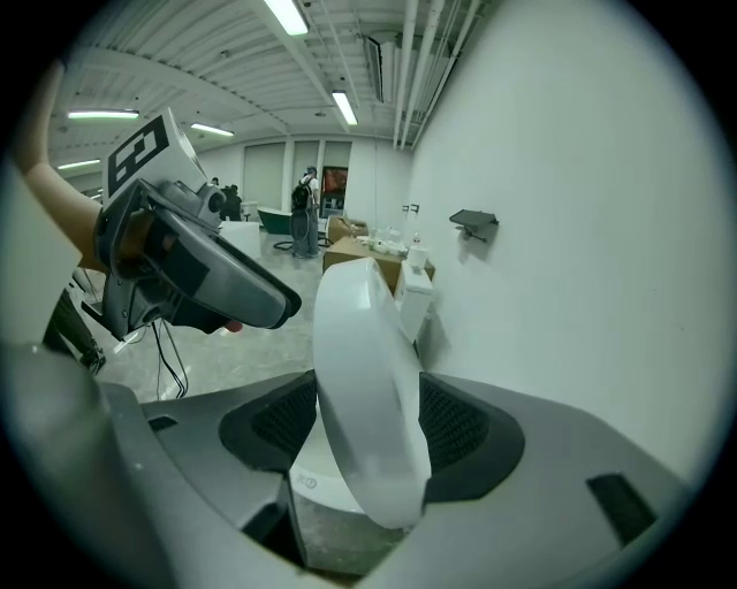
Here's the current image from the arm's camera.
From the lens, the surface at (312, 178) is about 2.31 m away.
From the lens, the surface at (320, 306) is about 0.11 m away.
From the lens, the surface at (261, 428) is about 0.05 m away.
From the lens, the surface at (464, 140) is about 0.83 m away.
